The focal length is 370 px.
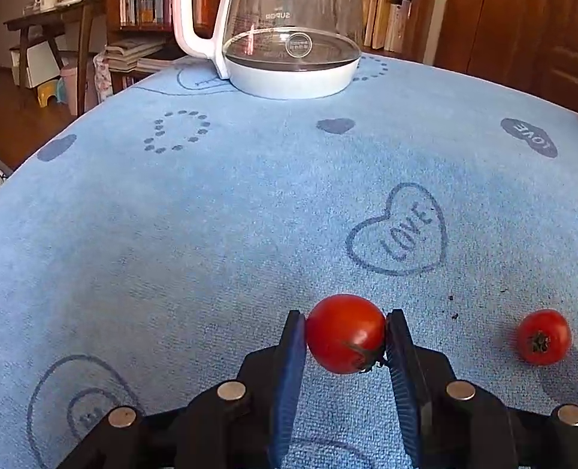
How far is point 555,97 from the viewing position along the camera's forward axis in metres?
1.001

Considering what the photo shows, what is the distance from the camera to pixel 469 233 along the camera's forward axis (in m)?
0.211

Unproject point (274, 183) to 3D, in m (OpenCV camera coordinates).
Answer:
(-0.010, -0.033, 0.238)

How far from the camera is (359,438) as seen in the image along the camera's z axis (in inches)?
5.02

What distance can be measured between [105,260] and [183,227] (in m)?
0.050

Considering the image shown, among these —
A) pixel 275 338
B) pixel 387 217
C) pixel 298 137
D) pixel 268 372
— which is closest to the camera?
pixel 268 372

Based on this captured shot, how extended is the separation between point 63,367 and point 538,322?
0.223 m

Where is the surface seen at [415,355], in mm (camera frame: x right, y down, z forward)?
(33, 33, 91)

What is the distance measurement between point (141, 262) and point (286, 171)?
0.115 meters

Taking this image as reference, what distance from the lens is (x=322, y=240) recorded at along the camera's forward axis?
20.5 cm

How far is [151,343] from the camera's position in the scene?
0.156 m

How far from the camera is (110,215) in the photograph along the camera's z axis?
0.210 metres

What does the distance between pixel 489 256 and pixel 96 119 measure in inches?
13.06

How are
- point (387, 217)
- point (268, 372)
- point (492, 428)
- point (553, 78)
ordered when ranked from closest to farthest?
point (492, 428) < point (268, 372) < point (387, 217) < point (553, 78)

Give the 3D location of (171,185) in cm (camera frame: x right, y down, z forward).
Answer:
(-7.8, -3.1, 23.2)

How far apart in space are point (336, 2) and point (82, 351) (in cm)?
35.3

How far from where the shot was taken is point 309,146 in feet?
0.896

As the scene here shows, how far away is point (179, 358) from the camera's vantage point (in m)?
0.152

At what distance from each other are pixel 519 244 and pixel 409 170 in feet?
0.316

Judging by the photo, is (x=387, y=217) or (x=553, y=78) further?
(x=553, y=78)

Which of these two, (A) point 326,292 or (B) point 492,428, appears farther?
(A) point 326,292

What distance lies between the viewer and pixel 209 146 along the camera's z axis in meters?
0.266

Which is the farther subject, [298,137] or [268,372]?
[298,137]
